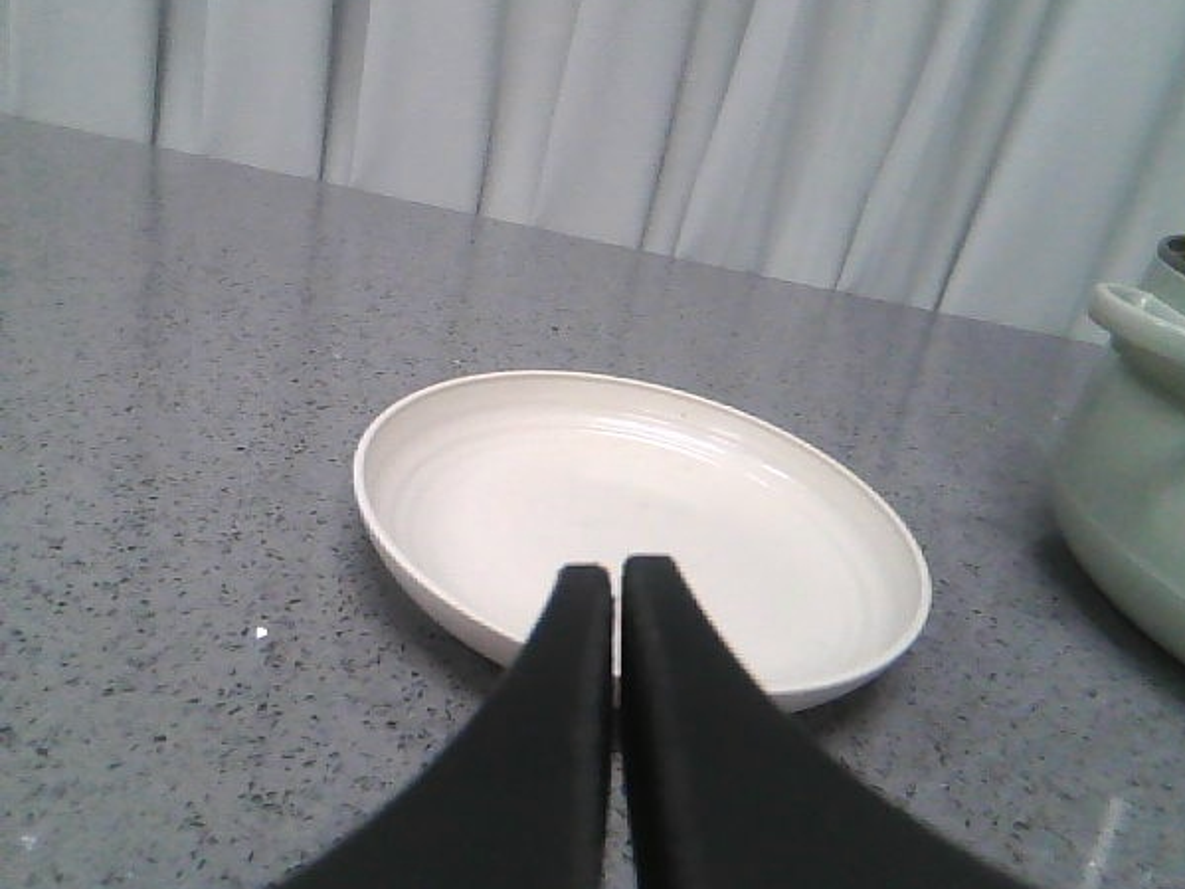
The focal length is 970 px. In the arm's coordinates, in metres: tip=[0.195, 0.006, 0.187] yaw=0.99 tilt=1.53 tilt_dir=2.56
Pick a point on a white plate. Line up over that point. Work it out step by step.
White plate: at (634, 521)
Where the gripper would land: below the image
Error right in the image: about 0.037 m
Error up in the image: about 0.211 m
Image right, in the arm's axes = (cos(yaw), sin(yaw)) = (cos(0.99), sin(0.99)) = (0.549, 0.836)
Image up, in the arm's axes = (-sin(yaw), cos(yaw)) = (-0.836, 0.549)
Move = error right * image right + error up * image up = 0.037 * (0.549, 0.836) + 0.211 * (-0.836, 0.549) = (-0.156, 0.147) m
New position = tip + move = (0.195, 0.006) + (-0.156, 0.147) = (0.039, 0.153) m
Length of the move = sqrt((-0.156)^2 + 0.147^2) = 0.214 m
Lined up before moving (within 0.02 m)? 0.214 >= 0.02, so no
